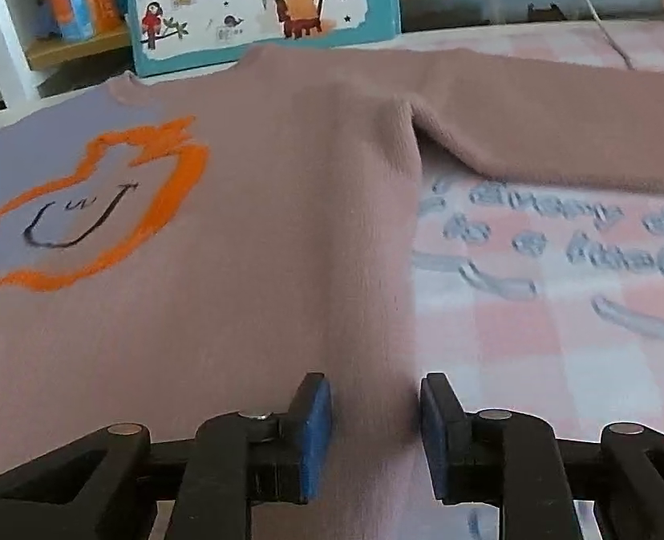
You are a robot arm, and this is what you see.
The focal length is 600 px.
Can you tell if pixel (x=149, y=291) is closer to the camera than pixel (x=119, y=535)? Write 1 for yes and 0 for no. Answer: 0
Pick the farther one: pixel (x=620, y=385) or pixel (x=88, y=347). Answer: Farther: pixel (x=88, y=347)
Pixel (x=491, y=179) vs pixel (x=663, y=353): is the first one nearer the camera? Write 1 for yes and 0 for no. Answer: 0
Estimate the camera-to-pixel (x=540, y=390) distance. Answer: Looks like 16.6cm.
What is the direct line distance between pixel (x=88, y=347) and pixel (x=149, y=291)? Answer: Around 3.5cm.
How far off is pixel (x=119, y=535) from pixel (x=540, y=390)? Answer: Around 13.1cm, point to point.
